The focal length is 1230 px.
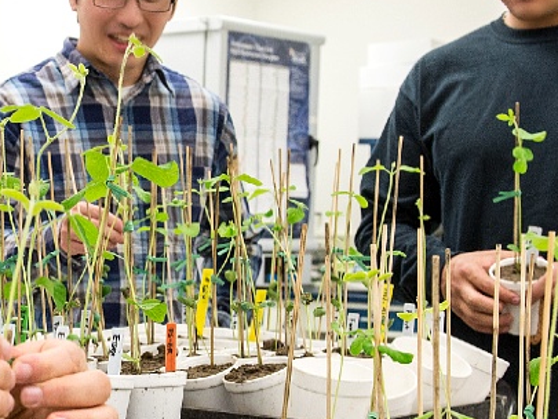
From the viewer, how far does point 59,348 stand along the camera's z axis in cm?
80

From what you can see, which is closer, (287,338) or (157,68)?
(287,338)

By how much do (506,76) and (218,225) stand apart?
1.66 feet

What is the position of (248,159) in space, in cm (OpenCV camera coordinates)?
(-14, -23, 568)

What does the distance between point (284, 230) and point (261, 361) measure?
7.3 inches

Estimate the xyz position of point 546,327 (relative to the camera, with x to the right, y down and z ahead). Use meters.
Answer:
(0.21, 0.10, 1.06)

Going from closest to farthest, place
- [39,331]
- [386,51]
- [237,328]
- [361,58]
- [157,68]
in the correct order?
[39,331]
[237,328]
[157,68]
[386,51]
[361,58]

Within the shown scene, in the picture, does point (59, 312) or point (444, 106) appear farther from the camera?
point (444, 106)

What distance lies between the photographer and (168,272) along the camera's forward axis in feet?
5.44

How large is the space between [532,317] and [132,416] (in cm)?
46

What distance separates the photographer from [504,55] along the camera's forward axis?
2043mm

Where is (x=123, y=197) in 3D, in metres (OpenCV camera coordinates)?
(-0.18, -0.01, 1.45)

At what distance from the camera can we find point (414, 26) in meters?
7.74

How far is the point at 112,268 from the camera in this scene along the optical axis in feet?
6.86

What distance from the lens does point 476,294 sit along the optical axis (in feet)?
5.60

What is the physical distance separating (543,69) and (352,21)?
607 centimetres

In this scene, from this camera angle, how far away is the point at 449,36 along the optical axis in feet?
24.8

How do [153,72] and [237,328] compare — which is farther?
[153,72]

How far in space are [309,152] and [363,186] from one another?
3993mm

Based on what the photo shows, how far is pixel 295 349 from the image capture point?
1658 millimetres

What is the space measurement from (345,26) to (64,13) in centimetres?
196

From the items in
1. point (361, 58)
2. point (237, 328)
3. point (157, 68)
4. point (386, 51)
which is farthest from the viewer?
point (361, 58)

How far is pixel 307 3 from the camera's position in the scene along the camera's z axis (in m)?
8.16
